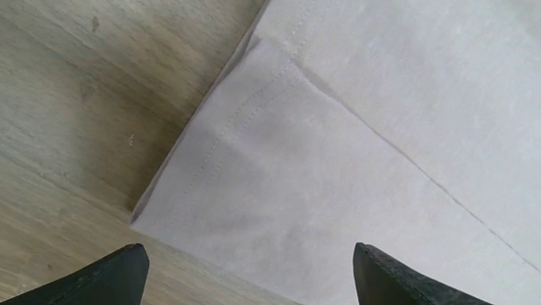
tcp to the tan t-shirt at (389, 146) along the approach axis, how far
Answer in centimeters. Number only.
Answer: 7.6
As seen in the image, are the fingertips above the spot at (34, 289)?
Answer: yes
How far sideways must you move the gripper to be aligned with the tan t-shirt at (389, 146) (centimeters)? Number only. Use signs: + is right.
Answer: 7.4
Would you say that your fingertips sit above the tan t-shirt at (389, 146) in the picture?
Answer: no
